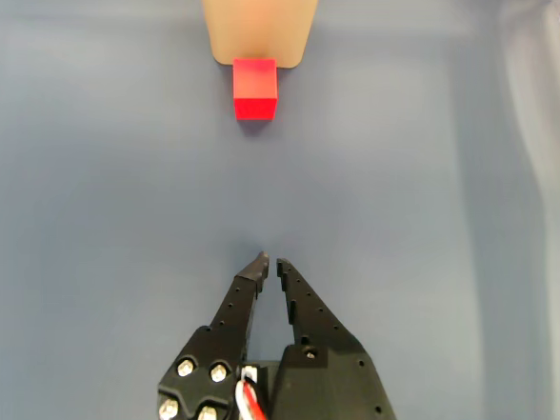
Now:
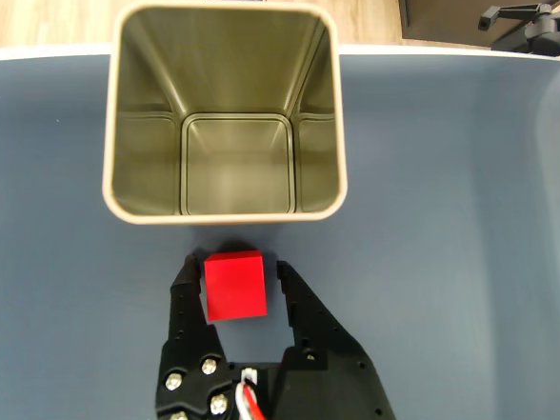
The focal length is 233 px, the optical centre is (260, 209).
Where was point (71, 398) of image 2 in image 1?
[102, 221]
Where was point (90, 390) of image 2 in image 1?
[119, 216]
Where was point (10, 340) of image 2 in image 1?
[52, 174]
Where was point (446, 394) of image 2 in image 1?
[426, 239]
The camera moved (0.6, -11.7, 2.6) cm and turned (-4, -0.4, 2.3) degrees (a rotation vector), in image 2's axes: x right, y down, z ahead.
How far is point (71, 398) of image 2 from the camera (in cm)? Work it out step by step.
Match in image 1: (102, 221)
Lens distortion: small
With the camera's turn undone = (102, 221) rotated by (4, 0.4, -2.3) degrees = (105, 211)
Parallax in y = 211 - 398 = -187 px
Pixels from centre = 211 - 209 = 2 px
Depth = (focal length * move down - pixels from centre * move ahead) / parallax = (233 * (-11.7) - 2 * 2.6) / (-187) = (-2726.1 - 5.2) / (-187) = -2731.3 / (-187) = 14.6 cm
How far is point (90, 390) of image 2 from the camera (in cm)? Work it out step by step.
Match in image 1: (119, 216)
Lens distortion: small
With the camera's turn undone = (119, 216) rotated by (4, 0.4, -2.3) degrees = (121, 205)
Parallax in y = 205 - 390 = -185 px
Pixels from centre = 205 - 209 = -4 px
Depth = (focal length * move down - pixels from centre * move ahead) / parallax = (233 * (-11.7) - (-4) * 2.6) / (-185) = (-2726.1 - (-10.4)) / (-185) = -2715.7 / (-185) = 14.7 cm
